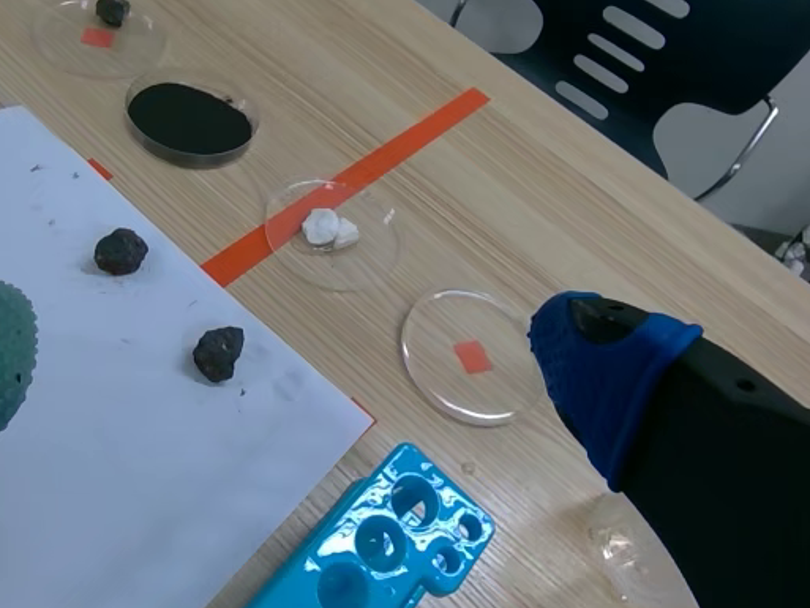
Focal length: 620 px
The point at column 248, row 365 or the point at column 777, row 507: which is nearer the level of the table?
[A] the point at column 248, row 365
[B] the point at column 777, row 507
[A] the point at column 248, row 365
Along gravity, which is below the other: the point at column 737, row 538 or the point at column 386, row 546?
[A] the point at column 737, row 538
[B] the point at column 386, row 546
[B] the point at column 386, row 546
